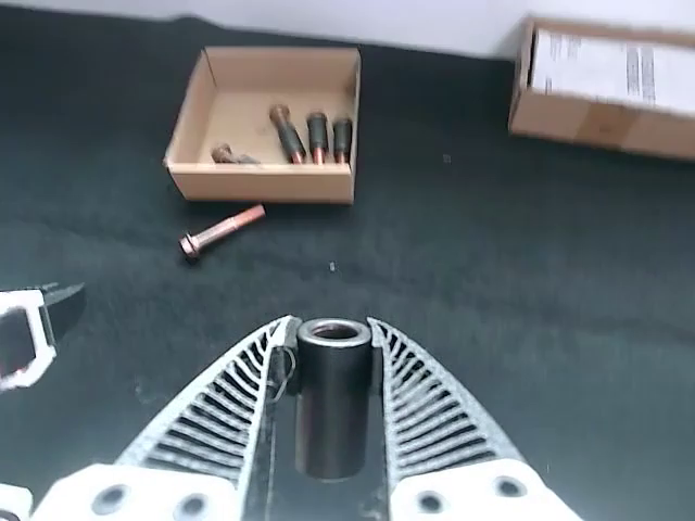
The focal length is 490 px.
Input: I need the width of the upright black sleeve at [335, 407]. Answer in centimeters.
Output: 1.8 cm
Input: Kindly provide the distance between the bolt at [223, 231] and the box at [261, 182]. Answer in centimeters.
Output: 5.3 cm
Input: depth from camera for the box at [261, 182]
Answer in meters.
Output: 0.424 m
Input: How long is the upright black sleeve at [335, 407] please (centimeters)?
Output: 4.1 cm
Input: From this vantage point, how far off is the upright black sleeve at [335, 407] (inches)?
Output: 4.9 in
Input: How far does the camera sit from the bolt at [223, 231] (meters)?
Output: 0.421 m
